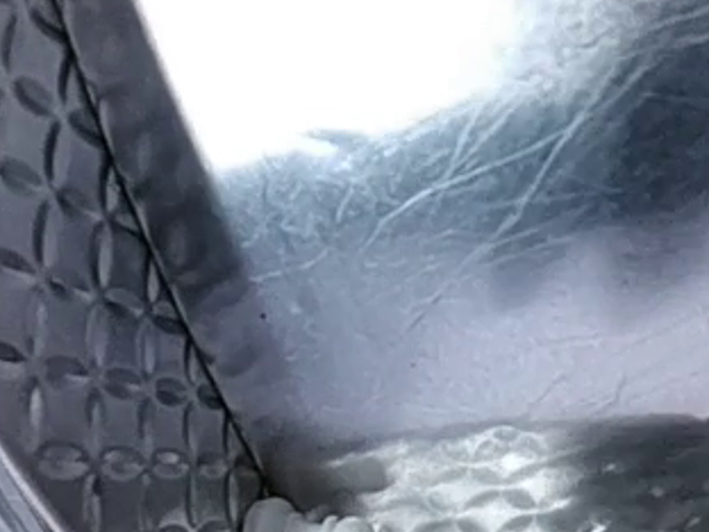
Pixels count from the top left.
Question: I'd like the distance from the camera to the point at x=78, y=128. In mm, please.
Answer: roughly 112 mm

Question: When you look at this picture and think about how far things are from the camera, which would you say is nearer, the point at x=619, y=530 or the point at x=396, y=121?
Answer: the point at x=396, y=121

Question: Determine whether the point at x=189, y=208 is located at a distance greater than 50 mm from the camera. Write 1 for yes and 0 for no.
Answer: 1

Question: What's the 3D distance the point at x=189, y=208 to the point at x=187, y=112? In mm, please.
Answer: roughly 16 mm

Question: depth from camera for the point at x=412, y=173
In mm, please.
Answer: roughly 107 mm

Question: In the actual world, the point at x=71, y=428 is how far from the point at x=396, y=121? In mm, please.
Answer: roughly 63 mm

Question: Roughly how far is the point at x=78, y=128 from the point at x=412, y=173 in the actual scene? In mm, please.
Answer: roughly 52 mm

